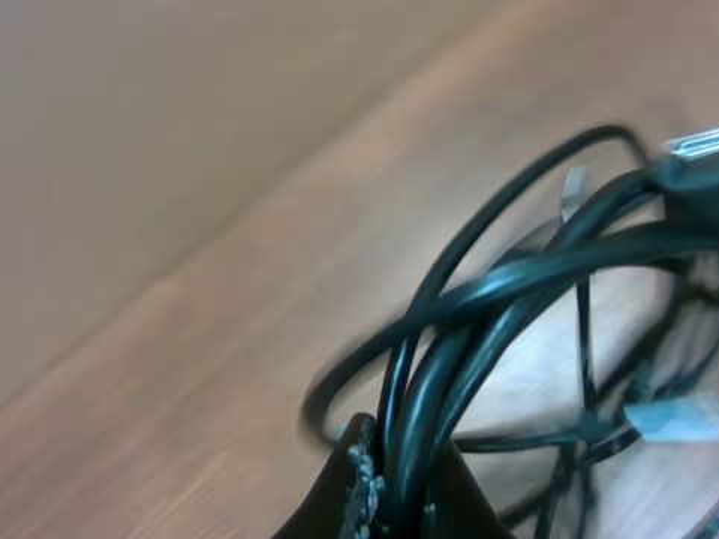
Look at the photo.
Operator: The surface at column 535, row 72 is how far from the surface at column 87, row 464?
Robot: Roughly 0.74 meters in a straight line.
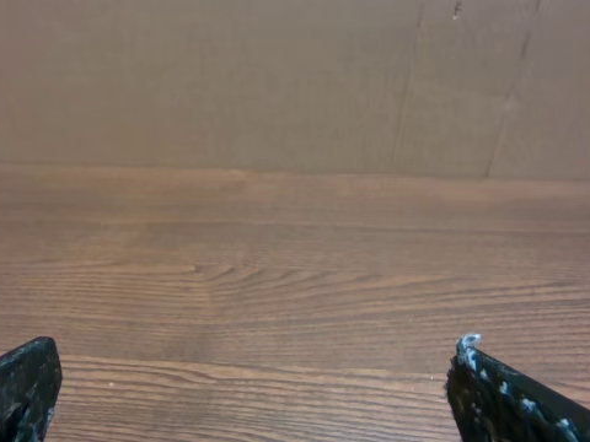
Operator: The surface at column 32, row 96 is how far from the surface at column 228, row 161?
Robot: Roughly 0.31 meters in a straight line.
